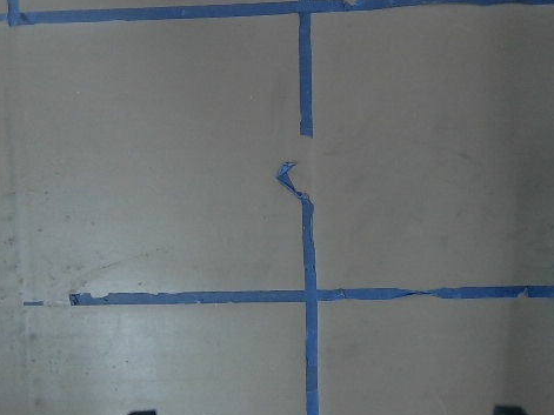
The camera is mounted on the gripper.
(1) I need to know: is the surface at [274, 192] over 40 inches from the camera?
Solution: No
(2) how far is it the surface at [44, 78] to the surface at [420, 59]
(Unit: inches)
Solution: 12.3 inches
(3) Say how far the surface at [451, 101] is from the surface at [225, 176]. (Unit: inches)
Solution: 7.7 inches
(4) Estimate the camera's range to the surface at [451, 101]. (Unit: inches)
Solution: 17.4 inches
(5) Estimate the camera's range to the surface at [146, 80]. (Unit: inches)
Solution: 18.0 inches
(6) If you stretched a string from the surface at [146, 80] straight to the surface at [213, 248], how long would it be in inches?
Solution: 5.9 inches
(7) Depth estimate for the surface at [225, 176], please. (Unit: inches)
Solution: 18.0 inches
